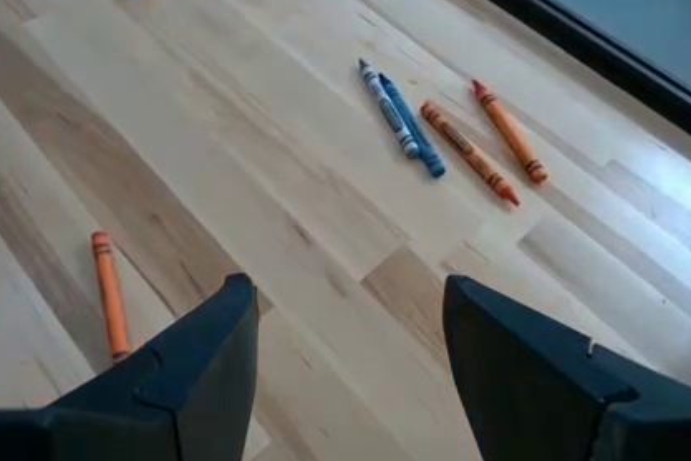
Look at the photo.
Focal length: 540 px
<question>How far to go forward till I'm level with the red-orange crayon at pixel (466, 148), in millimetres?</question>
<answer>244 millimetres</answer>
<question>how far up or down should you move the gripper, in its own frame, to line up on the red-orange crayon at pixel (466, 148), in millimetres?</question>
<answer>down 33 millimetres</answer>
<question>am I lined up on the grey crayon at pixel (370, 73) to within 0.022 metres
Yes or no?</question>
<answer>no</answer>
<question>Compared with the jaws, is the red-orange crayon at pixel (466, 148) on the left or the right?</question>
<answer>right</answer>
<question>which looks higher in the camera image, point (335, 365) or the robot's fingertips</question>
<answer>the robot's fingertips</answer>
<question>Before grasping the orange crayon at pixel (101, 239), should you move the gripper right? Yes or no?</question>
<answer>no</answer>
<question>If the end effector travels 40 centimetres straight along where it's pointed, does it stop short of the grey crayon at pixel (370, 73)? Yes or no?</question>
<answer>no</answer>
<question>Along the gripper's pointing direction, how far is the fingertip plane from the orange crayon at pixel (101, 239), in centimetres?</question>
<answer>16.4 centimetres</answer>
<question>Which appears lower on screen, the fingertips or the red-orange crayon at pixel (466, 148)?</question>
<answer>the fingertips</answer>
